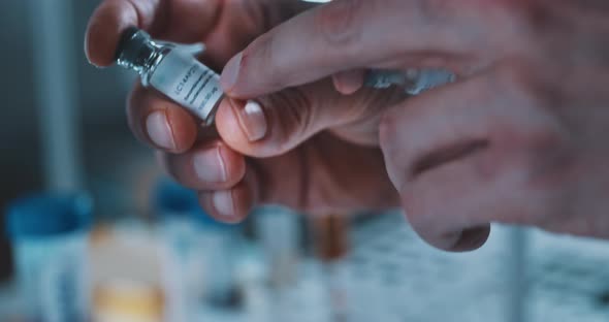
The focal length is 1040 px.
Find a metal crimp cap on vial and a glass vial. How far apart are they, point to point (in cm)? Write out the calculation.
Metal crimp cap on vial: at (134, 49), depth ≈ 33.3 cm
Glass vial: at (171, 72), depth ≈ 33.1 cm
Offset across the image ≈ 1.4 cm
Depth offset = 33.3 - 33.1 = 0.2 cm
Total distance = √(offset across the image² + depth offset²) = √(1.4² + 0.2²) = 1.4 cm
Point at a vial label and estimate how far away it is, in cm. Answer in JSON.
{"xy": [188, 84], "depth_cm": 32.9}
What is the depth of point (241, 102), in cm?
33.1
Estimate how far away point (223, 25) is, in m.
0.375
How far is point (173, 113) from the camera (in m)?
0.347
